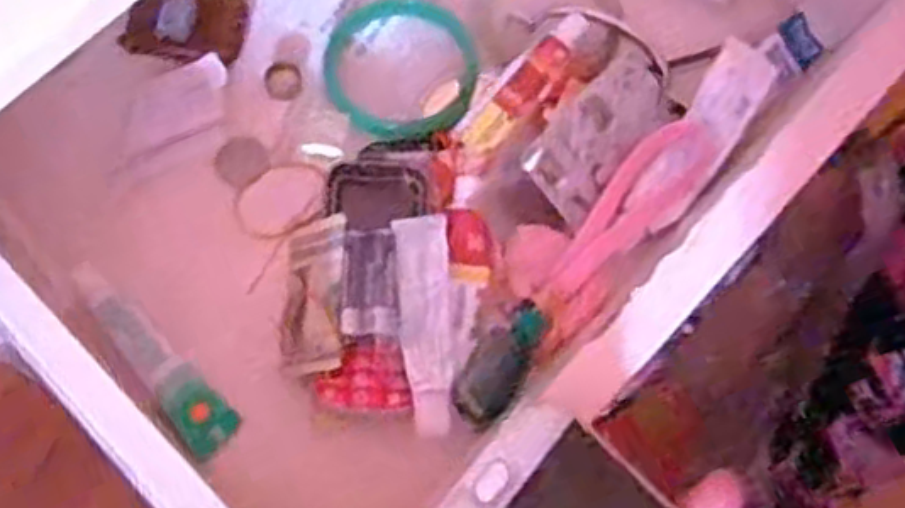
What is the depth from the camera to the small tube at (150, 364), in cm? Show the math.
Edge pixels: (81, 270), (224, 448)
Actual size across the line of sight ~ 9.9 cm
Apparent size = sqrt((224 - 81)**2 + (448 - 270)**2) = 228 px
Focal length ~ 1050 px
Distance = focal length * actual size / apparent size = 1050 * 9.9 / 228 = 45.6 cm
